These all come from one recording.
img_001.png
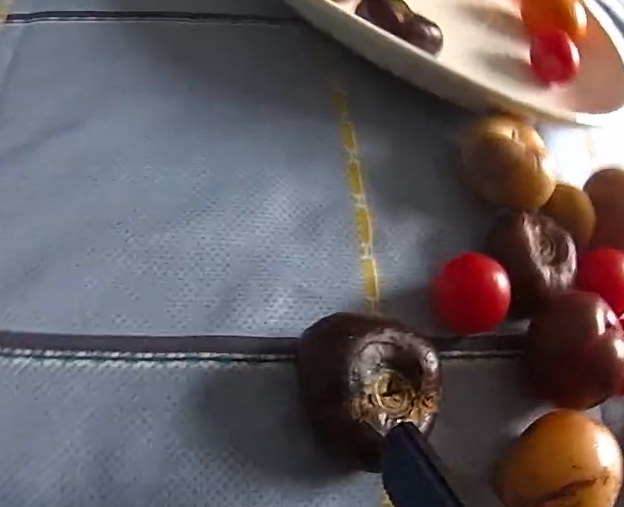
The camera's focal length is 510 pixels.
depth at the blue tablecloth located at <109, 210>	16.0 cm
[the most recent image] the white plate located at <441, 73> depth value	18.9 cm
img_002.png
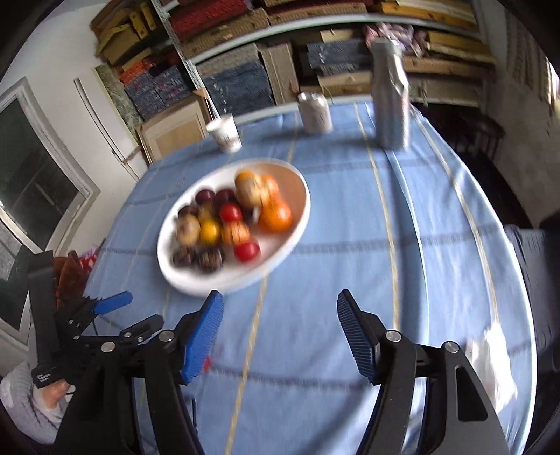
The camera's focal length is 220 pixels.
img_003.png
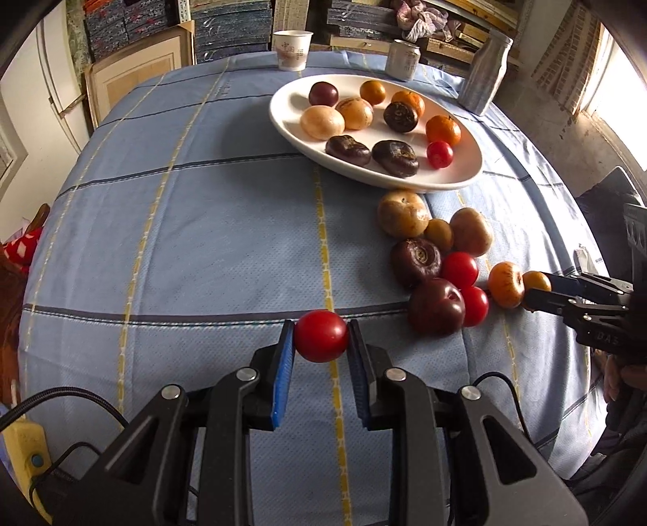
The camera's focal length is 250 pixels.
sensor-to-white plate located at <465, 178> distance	20.6 cm
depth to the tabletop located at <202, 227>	18.9 cm
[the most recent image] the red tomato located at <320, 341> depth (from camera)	10.7 cm
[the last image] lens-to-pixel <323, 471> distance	11.7 cm
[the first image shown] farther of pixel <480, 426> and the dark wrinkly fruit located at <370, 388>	pixel <480, 426>
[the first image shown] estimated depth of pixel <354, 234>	18.1 cm
